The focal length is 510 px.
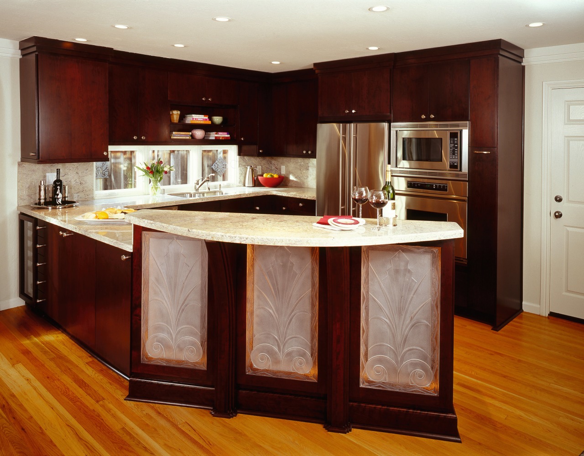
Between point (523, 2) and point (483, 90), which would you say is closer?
point (523, 2)

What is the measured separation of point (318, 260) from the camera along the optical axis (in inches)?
106

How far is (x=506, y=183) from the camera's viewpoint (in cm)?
435

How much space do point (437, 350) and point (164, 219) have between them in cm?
159

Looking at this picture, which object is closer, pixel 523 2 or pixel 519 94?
pixel 523 2

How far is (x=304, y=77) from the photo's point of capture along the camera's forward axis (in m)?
5.80

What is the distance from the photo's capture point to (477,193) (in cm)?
431

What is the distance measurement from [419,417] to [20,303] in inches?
150

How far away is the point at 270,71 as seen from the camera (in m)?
5.98

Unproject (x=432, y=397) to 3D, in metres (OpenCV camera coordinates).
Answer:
(0.72, 0.87, 2.64)

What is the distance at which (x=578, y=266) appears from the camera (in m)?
4.44

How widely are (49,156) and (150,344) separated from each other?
7.45 ft

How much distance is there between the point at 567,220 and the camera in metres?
4.46

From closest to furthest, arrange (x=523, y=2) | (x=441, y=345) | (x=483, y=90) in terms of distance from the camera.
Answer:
1. (x=441, y=345)
2. (x=523, y=2)
3. (x=483, y=90)

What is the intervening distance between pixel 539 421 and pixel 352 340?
1130 millimetres

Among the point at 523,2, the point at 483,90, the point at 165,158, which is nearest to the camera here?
the point at 523,2

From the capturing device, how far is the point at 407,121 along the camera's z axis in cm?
470

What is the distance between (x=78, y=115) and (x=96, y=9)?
4.60 ft

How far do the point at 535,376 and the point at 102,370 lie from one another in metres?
2.83

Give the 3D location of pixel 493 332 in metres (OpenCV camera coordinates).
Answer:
(1.64, 0.85, 4.20)

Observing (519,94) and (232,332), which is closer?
(232,332)

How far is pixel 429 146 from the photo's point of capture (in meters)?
4.54

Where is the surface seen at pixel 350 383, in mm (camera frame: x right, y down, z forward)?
(309, 820, 2717)
